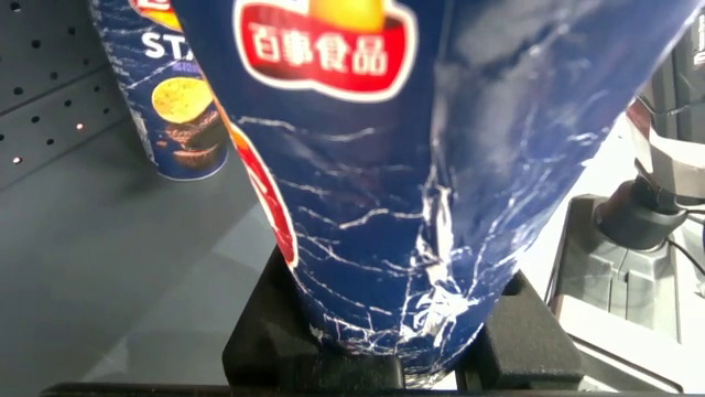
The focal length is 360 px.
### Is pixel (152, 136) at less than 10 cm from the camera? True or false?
false

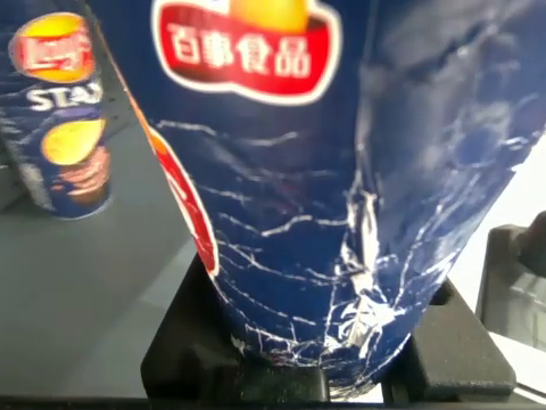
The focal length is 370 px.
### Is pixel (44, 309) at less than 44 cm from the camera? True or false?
true

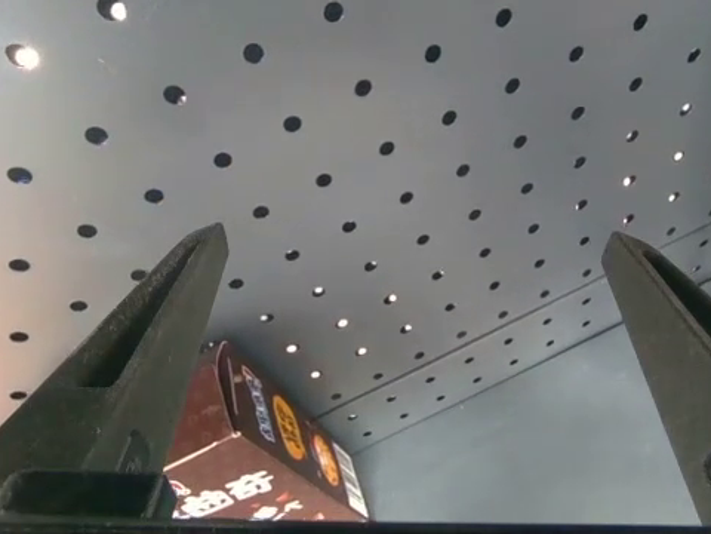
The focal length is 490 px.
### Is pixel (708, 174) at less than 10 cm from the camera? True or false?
false

